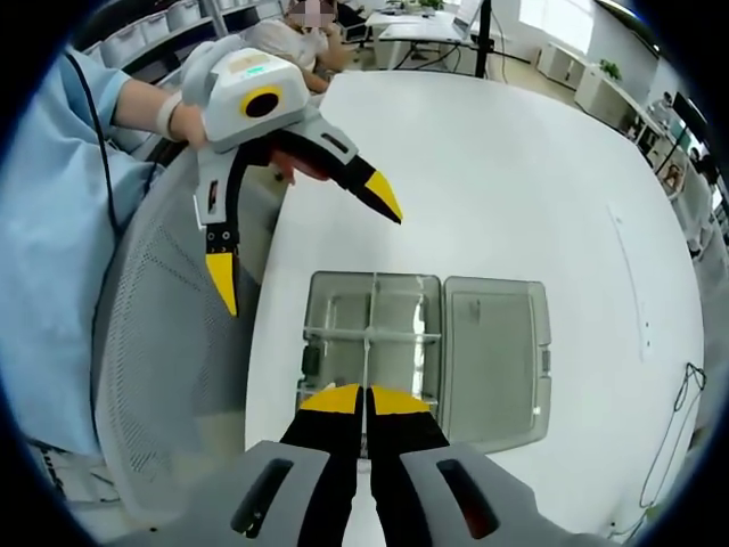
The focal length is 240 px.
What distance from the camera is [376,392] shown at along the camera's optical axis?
101 millimetres

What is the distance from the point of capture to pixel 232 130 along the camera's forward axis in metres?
0.120

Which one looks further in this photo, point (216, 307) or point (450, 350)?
point (216, 307)

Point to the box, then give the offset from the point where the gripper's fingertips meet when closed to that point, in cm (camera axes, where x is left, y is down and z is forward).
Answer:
[336, 309], offset (3.4, -3.0, 12.5)

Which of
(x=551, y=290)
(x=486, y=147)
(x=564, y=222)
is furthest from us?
(x=486, y=147)

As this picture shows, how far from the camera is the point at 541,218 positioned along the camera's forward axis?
26.4cm

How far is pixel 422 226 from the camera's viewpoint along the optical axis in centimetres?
27.7

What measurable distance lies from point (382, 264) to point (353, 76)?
0.566 metres

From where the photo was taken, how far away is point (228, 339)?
266 millimetres

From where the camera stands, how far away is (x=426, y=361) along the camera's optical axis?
219 millimetres

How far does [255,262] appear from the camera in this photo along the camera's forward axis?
30.2 centimetres

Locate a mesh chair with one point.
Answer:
[161, 343]

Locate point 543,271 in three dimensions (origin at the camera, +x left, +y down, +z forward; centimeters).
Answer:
(-21.9, -0.9, 23.7)

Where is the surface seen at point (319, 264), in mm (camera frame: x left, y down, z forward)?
(52, -16, 272)

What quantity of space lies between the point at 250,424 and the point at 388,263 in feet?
0.793

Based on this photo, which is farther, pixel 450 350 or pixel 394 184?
pixel 394 184

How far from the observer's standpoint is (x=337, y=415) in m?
0.078

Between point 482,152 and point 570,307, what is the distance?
0.881 ft

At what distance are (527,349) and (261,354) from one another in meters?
0.277
